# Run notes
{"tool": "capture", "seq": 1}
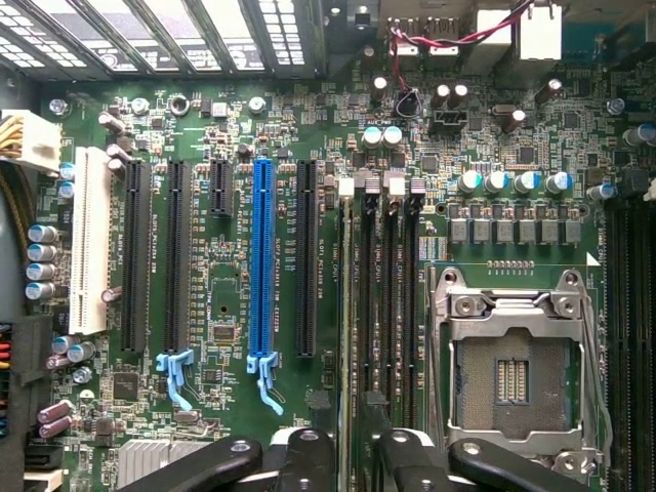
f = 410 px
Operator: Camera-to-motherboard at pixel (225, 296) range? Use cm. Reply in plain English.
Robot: Looks like 19.4 cm.
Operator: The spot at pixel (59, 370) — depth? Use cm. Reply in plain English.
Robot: I'd say 19.4 cm.
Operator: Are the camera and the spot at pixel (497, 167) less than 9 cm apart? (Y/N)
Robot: N.
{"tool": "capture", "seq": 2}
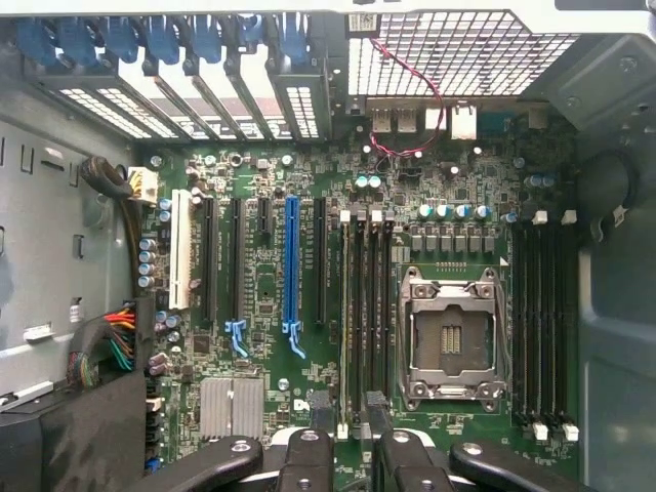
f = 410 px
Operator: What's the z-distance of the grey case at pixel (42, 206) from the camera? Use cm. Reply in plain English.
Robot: Approximately 21.6 cm.
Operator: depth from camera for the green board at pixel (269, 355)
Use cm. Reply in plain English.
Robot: It's roughly 29.7 cm from the lens.
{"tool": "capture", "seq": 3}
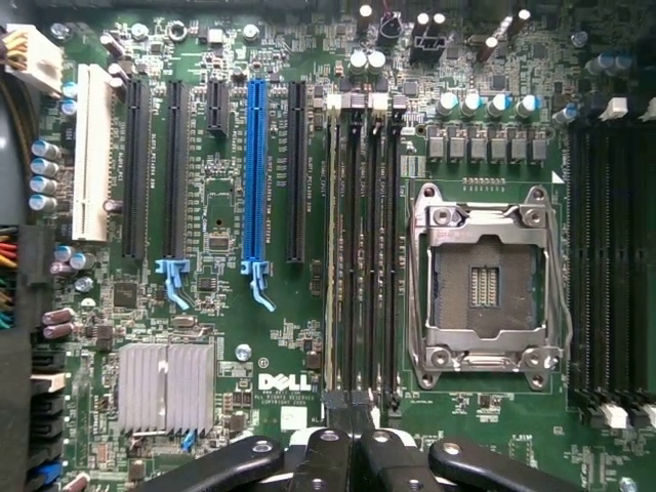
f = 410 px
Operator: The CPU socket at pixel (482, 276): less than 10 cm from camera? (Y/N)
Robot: N.
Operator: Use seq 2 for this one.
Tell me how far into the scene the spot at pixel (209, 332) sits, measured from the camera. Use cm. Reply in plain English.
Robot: It's roughly 30.0 cm from the lens.
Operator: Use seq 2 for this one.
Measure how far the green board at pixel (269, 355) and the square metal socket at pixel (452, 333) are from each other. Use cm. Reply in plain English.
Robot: approx 13.4 cm
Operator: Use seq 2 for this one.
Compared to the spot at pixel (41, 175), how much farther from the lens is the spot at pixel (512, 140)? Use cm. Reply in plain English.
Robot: By about 8.2 cm.
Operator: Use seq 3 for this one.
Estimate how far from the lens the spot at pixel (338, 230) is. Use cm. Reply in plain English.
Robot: It's roughly 20.4 cm from the lens.
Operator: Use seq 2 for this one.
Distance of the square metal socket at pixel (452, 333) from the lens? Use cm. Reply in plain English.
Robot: The depth is 29.1 cm.
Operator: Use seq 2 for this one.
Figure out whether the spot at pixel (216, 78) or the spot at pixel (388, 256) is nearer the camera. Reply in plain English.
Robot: The spot at pixel (216, 78) is the nearer one.
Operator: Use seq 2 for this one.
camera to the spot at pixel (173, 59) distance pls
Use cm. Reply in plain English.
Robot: It's 19.1 cm away.
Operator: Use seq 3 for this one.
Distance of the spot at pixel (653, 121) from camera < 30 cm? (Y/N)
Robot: Y.
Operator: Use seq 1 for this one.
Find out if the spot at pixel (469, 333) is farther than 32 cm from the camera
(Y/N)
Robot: N.
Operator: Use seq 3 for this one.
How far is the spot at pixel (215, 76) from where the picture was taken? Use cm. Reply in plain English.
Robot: About 20.9 cm.
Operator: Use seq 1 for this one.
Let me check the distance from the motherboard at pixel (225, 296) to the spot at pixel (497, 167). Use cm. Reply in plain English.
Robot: Around 14.3 cm.
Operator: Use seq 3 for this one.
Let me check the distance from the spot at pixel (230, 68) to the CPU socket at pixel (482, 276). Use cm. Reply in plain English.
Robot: roughly 16.8 cm
